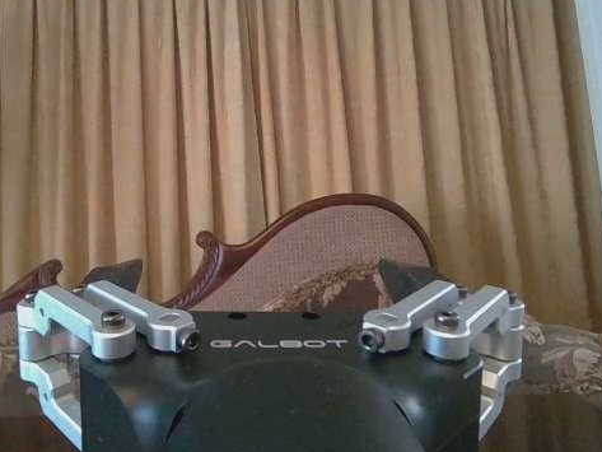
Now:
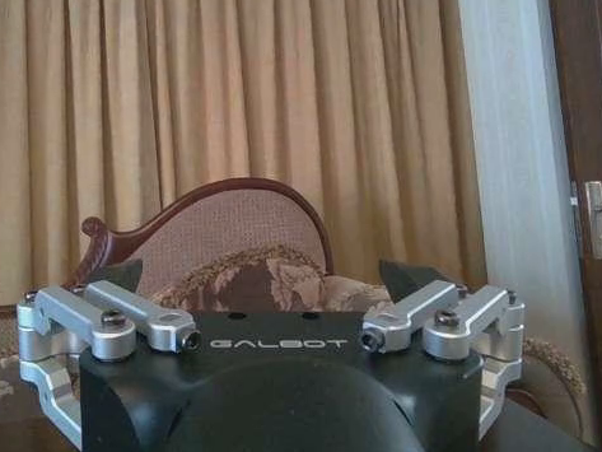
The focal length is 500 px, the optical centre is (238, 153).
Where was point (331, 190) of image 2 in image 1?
[437, 204]
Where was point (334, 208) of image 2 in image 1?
[440, 223]
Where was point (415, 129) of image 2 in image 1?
[528, 139]
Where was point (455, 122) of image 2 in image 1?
[574, 131]
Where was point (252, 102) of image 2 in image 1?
[353, 117]
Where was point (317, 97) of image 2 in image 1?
[420, 110]
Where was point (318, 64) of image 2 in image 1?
[420, 76]
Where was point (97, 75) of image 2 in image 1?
[204, 97]
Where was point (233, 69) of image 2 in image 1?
[333, 85]
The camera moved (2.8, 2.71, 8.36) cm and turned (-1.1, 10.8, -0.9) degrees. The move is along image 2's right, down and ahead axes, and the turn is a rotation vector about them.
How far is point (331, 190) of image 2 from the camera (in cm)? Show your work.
In image 1: (437, 204)
Lens distortion: small
Corrected for the turn = (437, 204) rotated by (1.1, -10.8, 0.9) degrees = (333, 194)
Parallax in y = 194 − 190 = 4 px, too small to triangulate
Depth by eye ≈ 238.7 cm
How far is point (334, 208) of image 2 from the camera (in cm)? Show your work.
In image 1: (440, 223)
Lens distortion: small
Corrected for the turn = (440, 223) rotated by (1.1, -10.8, 0.9) degrees = (336, 212)
Parallax in y = 212 − 208 = 4 px, too small to triangulate
Depth by eye ≈ 238.0 cm
